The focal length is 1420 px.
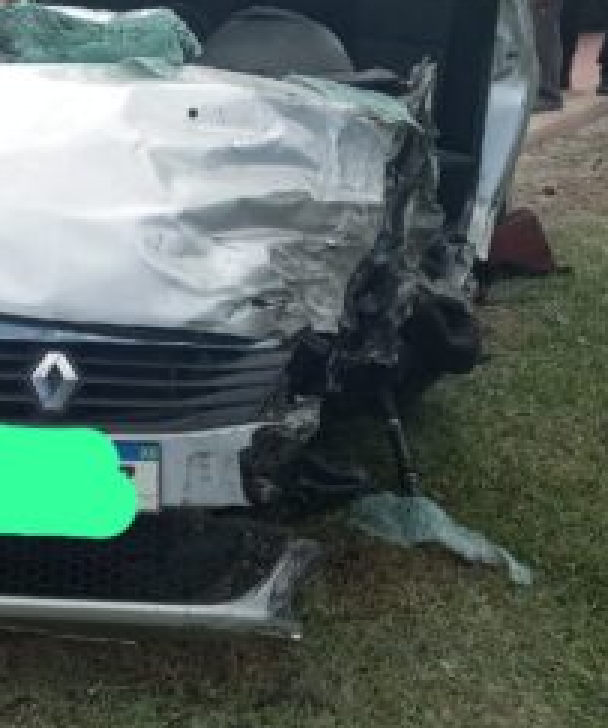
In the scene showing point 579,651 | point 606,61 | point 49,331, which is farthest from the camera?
point 606,61

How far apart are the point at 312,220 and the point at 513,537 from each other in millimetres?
932

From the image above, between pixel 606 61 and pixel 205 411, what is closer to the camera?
pixel 205 411

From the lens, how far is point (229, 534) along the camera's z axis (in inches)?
102

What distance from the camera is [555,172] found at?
7.21 meters

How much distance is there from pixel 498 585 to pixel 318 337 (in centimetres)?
75

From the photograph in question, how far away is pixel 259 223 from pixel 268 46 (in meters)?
1.30

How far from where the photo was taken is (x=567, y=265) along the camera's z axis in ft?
18.0

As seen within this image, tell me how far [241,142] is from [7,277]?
674 millimetres

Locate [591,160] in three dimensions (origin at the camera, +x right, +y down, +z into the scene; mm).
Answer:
(1488, -1067, 7470)

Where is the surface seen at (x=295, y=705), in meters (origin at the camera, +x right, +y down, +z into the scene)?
(-0.02, 0.61, 2.63)

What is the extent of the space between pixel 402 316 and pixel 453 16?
5.35 ft

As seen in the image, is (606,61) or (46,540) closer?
(46,540)

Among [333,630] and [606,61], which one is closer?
[333,630]

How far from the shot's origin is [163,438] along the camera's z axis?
2394 millimetres

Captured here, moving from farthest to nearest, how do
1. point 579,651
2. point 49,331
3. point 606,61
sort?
point 606,61, point 579,651, point 49,331

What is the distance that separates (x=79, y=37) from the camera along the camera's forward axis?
362 cm

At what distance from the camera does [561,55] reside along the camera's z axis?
8905mm

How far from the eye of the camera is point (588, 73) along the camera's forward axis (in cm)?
1067

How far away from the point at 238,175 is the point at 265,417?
0.57 m

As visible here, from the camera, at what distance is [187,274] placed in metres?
2.52

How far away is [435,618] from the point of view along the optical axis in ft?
9.54

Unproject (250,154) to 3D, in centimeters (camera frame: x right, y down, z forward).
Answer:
(-11, -43, 288)
